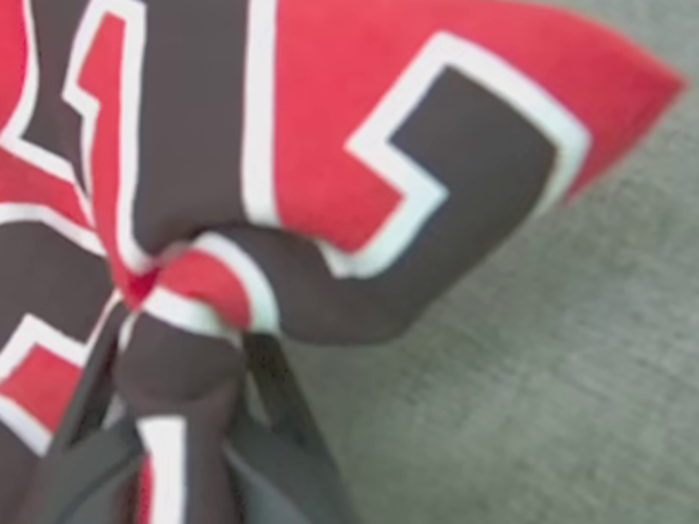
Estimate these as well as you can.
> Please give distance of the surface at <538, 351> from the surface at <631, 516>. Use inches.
1.0 in
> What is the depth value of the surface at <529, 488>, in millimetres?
123 mm
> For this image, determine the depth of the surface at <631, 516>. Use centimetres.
12.2 cm
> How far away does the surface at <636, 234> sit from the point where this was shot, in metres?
0.134 m
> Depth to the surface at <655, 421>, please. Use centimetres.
12.5 cm
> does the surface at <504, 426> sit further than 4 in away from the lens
yes
